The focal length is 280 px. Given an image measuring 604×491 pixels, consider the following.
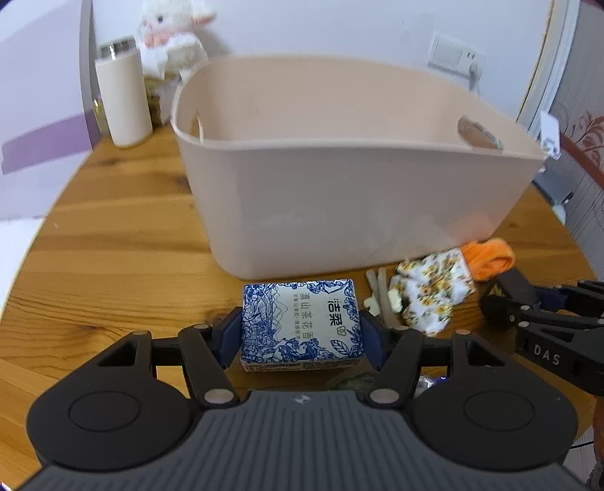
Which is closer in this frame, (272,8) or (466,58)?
(272,8)

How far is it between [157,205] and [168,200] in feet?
0.040

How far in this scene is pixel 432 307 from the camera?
0.583 feet

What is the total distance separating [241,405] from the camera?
56 millimetres

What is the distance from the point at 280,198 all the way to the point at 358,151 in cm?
4.3

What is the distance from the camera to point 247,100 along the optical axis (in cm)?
26.6

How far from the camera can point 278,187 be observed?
0.418 feet

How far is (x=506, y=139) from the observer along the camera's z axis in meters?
0.218

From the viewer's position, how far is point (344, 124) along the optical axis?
316mm

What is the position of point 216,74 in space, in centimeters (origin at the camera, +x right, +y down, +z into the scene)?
(-8.4, -16.8, 23.0)

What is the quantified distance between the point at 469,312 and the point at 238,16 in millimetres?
633

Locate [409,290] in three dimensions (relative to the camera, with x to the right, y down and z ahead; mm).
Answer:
(75, 31, 186)

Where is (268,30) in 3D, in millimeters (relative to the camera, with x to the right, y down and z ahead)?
(-71, -450, 461)

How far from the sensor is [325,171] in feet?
0.407

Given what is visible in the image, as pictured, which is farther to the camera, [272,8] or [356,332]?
[272,8]

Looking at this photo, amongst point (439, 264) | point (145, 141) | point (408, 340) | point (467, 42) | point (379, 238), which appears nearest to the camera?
point (408, 340)

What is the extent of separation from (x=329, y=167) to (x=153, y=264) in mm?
166

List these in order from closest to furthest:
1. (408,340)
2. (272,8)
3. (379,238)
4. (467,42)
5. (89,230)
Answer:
(408,340), (379,238), (89,230), (272,8), (467,42)

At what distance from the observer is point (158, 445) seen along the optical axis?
39 millimetres

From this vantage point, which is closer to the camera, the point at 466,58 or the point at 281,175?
the point at 281,175

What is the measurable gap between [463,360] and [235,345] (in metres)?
0.096

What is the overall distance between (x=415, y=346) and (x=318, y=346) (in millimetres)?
56

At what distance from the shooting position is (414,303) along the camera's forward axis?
0.179m
